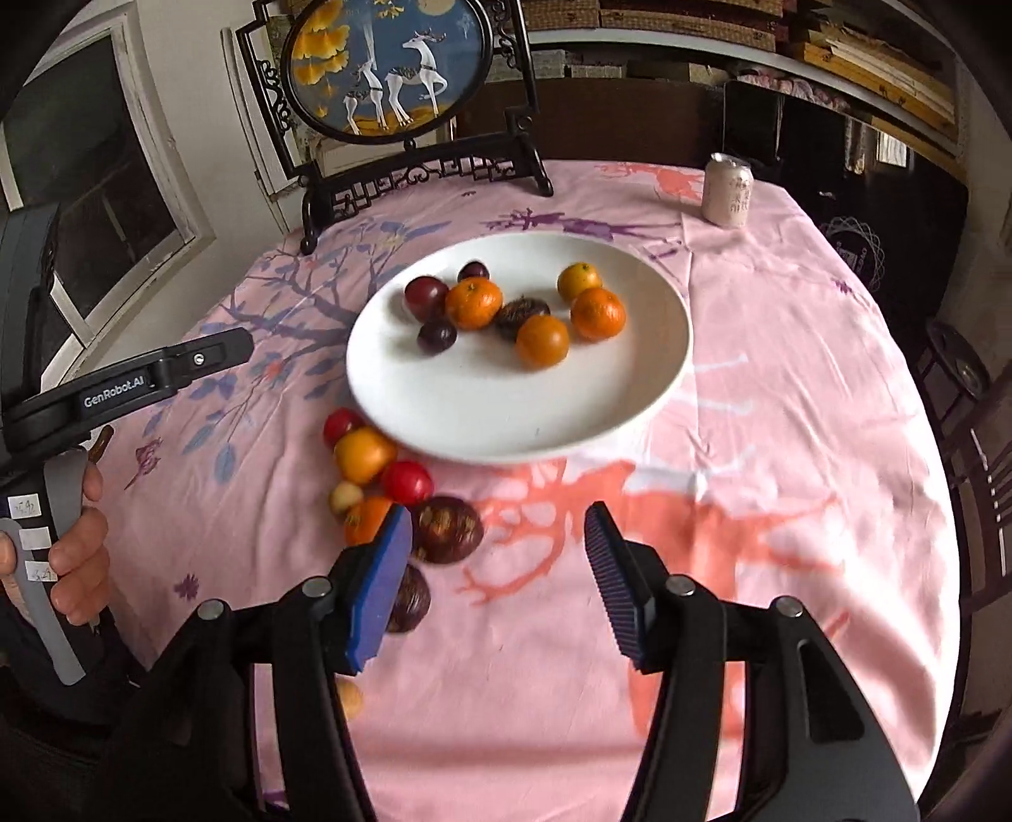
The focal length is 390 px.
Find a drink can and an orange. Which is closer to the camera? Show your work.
Drink can: pixel (726, 189), depth ≈ 35.5 cm
Orange: pixel (543, 342), depth ≈ 25.1 cm
Comparison: 25.1 < 35.5
Answer: orange
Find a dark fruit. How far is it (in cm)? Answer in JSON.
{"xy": [446, 528], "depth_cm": 19.6}
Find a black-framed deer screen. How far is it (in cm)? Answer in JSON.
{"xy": [391, 95], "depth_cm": 40.5}
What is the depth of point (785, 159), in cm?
168.6
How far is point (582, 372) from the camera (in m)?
0.27
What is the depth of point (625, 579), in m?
0.08
